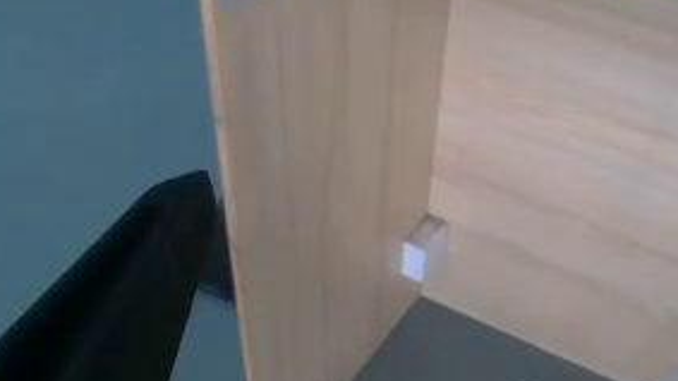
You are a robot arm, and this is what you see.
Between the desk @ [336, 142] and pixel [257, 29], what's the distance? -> The 3D distance between the desk @ [336, 142] and pixel [257, 29] comes to 0.233 m.
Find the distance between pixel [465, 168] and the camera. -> The distance from the camera to pixel [465, 168] is 1.213 m.
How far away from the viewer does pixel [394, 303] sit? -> The camera's distance to pixel [394, 303] comes out to 1.345 m.
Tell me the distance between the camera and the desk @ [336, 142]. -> In camera coordinates, the desk @ [336, 142] has a depth of 0.943 m.
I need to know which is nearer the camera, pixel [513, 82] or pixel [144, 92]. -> When pixel [513, 82] and pixel [144, 92] are compared by distance to the camera, the closer is pixel [513, 82].
